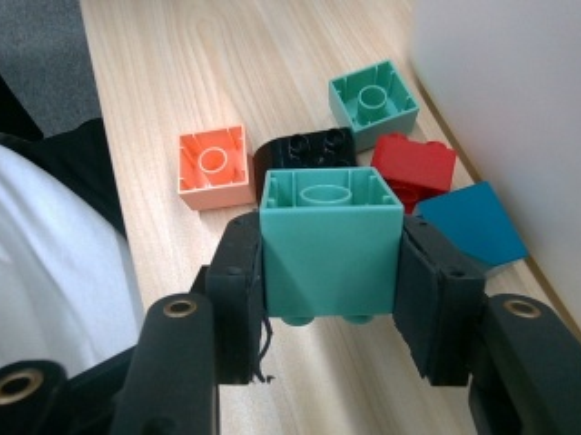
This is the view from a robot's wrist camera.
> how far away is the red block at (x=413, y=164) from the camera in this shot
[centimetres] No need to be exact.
It's roughly 16 cm from the lens.
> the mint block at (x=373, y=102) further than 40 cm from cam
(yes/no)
no
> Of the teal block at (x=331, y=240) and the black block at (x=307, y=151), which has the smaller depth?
The teal block is the nearer one.
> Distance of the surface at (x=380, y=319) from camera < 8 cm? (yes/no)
no
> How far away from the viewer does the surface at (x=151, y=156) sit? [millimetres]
Depth: 208 mm.
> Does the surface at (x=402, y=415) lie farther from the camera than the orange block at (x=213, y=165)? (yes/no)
no
